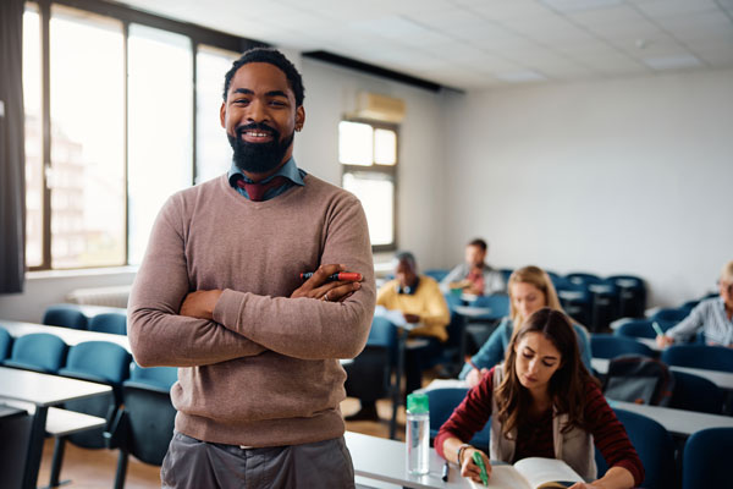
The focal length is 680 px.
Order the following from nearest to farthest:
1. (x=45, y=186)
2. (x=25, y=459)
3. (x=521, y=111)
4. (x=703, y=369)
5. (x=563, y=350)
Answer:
(x=563, y=350) → (x=25, y=459) → (x=703, y=369) → (x=45, y=186) → (x=521, y=111)

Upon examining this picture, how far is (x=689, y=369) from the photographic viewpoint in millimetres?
3816

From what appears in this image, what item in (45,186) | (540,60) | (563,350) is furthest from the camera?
(540,60)

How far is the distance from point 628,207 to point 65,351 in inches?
314

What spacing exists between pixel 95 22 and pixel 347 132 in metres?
3.60

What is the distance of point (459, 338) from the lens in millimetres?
6172

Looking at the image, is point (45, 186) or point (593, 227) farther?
point (593, 227)

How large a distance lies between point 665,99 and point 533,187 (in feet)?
7.15

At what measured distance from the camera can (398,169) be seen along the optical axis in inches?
398

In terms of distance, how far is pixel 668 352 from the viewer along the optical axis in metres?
4.10

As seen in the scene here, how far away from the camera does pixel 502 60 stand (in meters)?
8.61

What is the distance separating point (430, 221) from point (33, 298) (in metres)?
6.52

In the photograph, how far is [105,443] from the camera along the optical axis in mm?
3297

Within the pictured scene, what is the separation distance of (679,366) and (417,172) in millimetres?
6759

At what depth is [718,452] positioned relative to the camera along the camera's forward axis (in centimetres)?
228

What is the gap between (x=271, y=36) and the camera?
736 cm

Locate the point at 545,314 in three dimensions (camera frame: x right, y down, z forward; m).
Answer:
(0.63, 0.25, 2.39)

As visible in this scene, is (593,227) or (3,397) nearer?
(3,397)

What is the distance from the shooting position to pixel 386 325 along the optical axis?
4887 millimetres

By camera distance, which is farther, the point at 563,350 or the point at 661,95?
the point at 661,95

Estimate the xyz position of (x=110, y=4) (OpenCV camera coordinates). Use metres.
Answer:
(-2.34, -2.19, 6.22)

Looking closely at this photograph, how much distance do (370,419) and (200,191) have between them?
12.9 ft

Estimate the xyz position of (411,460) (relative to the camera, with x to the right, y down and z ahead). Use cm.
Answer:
(13, 64, 204)
